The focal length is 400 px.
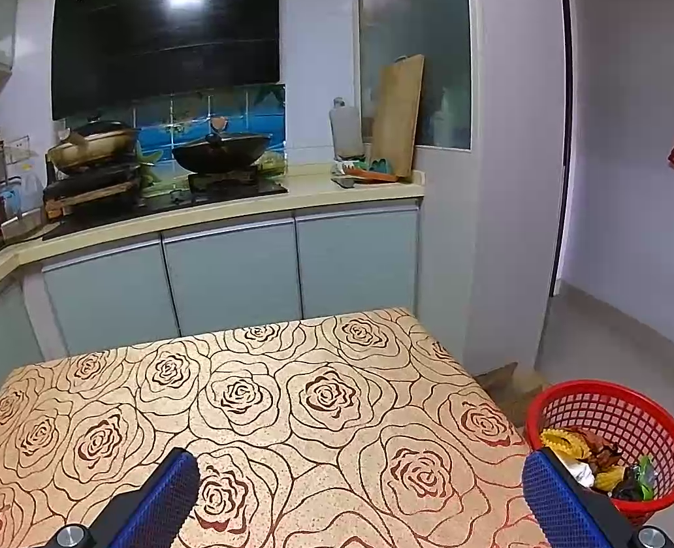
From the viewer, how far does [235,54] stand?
4.211 ft

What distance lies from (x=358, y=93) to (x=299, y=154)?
0.358 metres

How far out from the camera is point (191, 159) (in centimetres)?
114.0

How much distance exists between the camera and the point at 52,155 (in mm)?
992

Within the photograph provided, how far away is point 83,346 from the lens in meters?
0.985

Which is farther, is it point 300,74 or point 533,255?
point 300,74

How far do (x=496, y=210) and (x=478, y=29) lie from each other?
470 mm

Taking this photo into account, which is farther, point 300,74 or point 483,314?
point 300,74

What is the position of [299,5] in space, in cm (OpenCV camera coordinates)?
(-16.3, -110.4, 137.1)

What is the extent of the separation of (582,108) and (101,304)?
8.268 ft

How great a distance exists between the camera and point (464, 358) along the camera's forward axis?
1099mm

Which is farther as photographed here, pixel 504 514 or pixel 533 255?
pixel 533 255

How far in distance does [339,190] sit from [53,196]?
2.788ft

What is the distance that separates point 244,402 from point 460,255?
79.4 cm

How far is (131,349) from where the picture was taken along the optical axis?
20.69 inches

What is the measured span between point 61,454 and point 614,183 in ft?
8.111

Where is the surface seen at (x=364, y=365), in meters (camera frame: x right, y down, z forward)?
(0.032, 0.109, 0.471)

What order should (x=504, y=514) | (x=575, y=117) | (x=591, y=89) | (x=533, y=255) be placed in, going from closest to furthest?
(x=504, y=514), (x=533, y=255), (x=591, y=89), (x=575, y=117)

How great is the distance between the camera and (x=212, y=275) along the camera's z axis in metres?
1.062

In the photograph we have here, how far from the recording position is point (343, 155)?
5.142ft

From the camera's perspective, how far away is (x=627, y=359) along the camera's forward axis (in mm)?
1572

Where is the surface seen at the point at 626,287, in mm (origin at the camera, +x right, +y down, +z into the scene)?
(1612, 5, 1839)

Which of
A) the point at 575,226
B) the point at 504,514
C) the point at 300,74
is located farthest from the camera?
the point at 575,226
